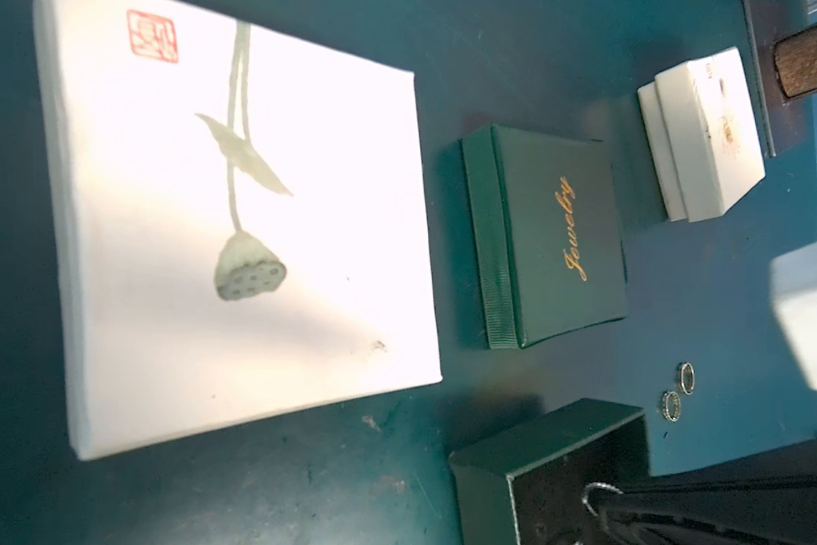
Q1. quick check: the green box near (540, 181) or the white box near (221, 326) closer to cam?
A1. white box

Q2. Does the white box near (221, 326) have a width larger than 20cm? Return a boolean.
A2. false

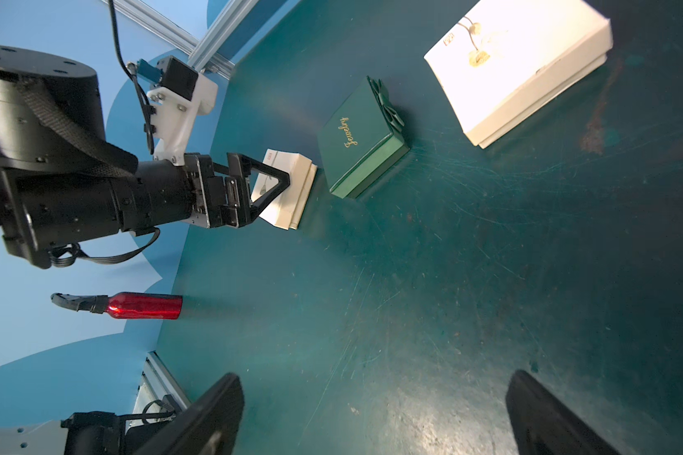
Q3. quick check: the green box near (361, 141) or the white box near (523, 48) closer to cam?
A3. white box

Q4. Does the green box near (361, 141) have a width larger than 5.8cm? Return a boolean.
A4. true

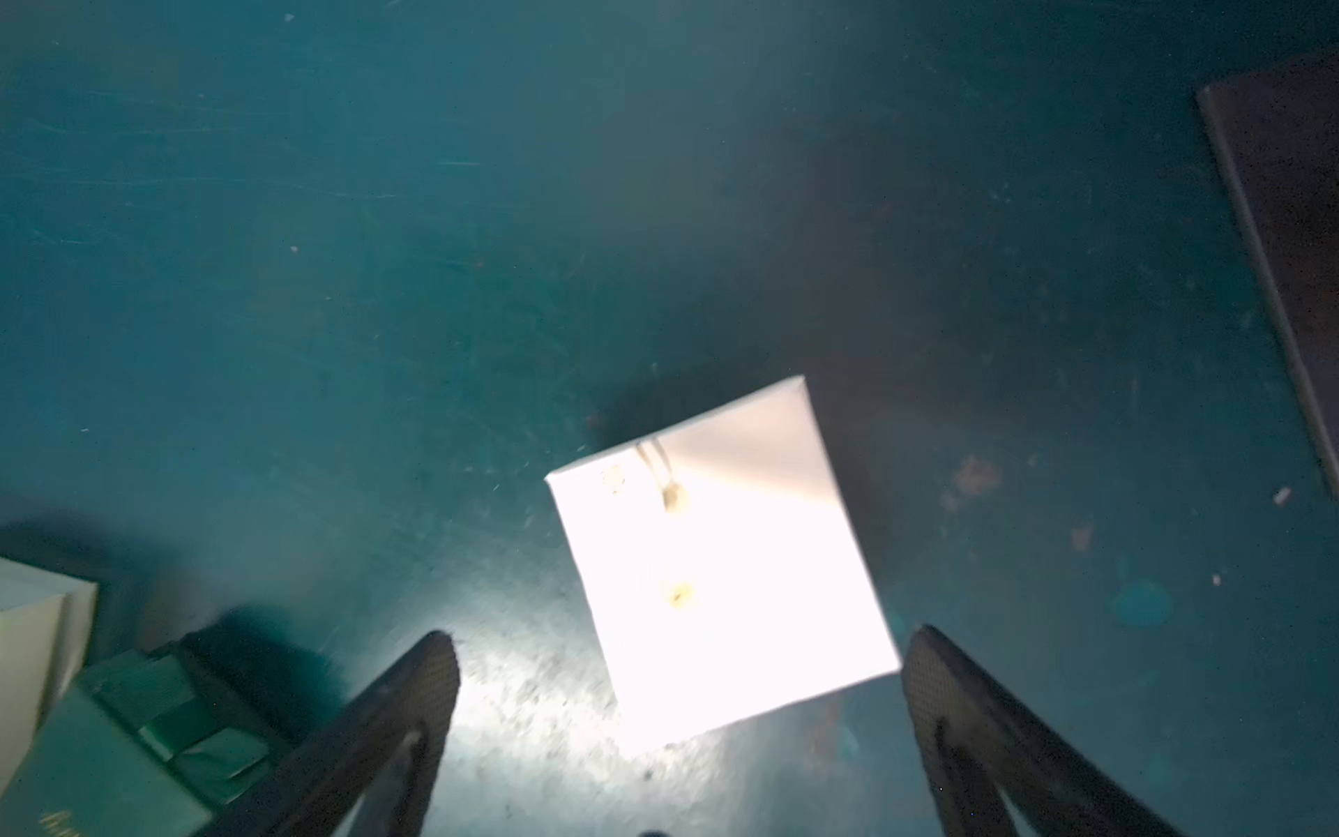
Q5. Does the small white cardboard box near (736, 614) have a width larger than 4cm? Return a boolean.
A5. true

